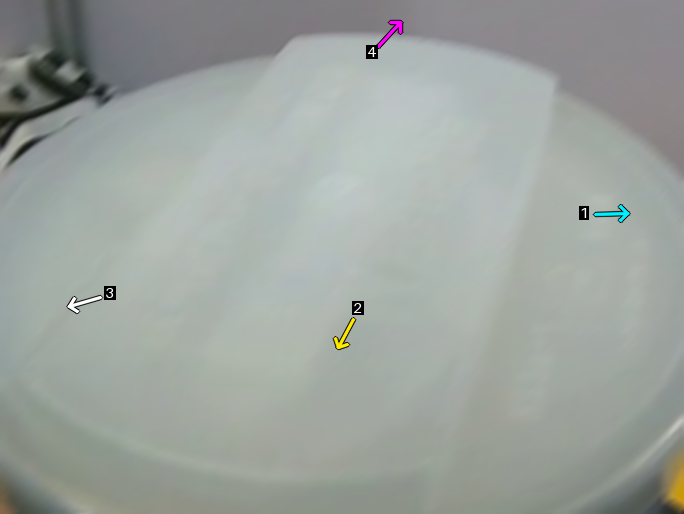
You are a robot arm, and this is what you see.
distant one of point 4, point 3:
Point 4.
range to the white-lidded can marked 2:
58 millimeters.
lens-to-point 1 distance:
70 millimeters.
